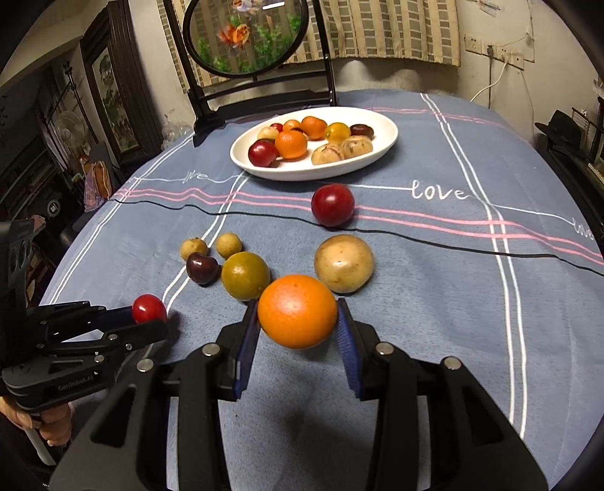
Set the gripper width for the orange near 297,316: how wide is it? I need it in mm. 38
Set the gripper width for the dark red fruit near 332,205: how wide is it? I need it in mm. 41
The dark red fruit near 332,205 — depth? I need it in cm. 20.3
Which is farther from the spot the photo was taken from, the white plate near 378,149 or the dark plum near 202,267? white plate
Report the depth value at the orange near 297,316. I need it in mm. 100
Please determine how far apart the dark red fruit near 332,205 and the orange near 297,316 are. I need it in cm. 12.7
